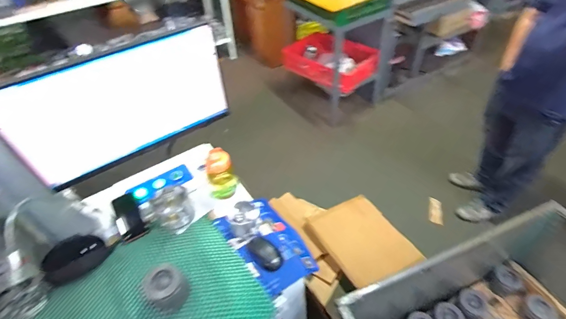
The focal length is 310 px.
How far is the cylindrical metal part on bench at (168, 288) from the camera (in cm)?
75.9
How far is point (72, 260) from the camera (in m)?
0.821
